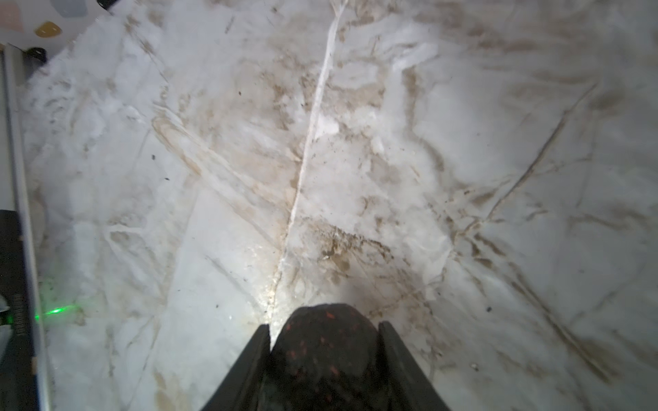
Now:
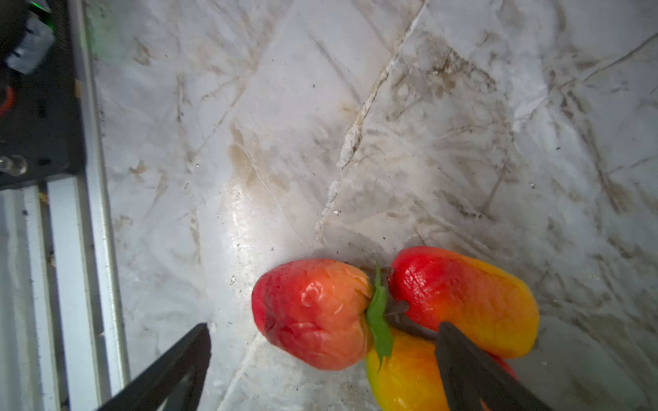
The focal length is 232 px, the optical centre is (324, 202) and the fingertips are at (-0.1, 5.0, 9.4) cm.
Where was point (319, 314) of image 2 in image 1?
out of view
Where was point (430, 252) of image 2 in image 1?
out of view
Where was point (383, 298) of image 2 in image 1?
out of view
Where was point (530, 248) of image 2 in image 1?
out of view
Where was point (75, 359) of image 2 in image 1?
out of view
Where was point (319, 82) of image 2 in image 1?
[221, 300]
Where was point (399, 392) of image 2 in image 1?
out of view
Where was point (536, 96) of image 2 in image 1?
[440, 251]
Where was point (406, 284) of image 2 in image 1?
out of view
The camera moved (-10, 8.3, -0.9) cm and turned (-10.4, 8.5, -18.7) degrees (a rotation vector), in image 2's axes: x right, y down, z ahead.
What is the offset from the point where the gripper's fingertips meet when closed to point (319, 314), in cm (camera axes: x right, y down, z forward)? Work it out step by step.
In image 1: out of view, so can't triangulate
Depth by eye ≈ 10.6 cm
Right of the camera ≈ -0.2 cm
Down from the camera ≈ 4.8 cm
Offset = (right, down, depth) − fingertips = (-0.2, 4.8, 10.6) − (-0.1, 5.0, 9.4) = (-0.1, -0.2, 1.2) cm
If I closed now, would that point be between the fingertips? maybe
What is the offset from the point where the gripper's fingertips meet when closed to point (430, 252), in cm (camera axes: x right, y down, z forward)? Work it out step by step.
In image 1: out of view, so can't triangulate
Depth by eye ≈ 12.8 cm
Right of the camera ≈ 5.9 cm
Down from the camera ≈ 2.6 cm
Offset = (right, down, depth) − fingertips = (5.9, 2.6, 12.8) − (-0.1, 5.0, 9.4) = (6.0, -2.4, 3.4) cm
If I closed now, would that point be between the fingertips? no
